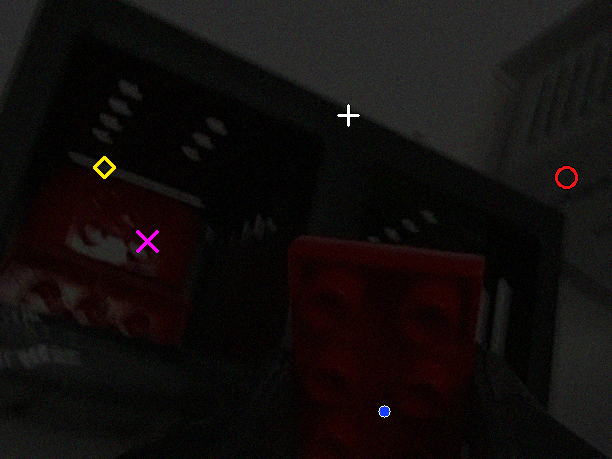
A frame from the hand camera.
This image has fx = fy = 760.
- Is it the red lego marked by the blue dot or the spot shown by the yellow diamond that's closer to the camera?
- The red lego marked by the blue dot.
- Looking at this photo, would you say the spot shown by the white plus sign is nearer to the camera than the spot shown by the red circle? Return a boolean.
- True
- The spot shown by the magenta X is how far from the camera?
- 29.6 centimeters.
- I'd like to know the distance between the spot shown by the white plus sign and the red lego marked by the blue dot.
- 13.1 centimeters.
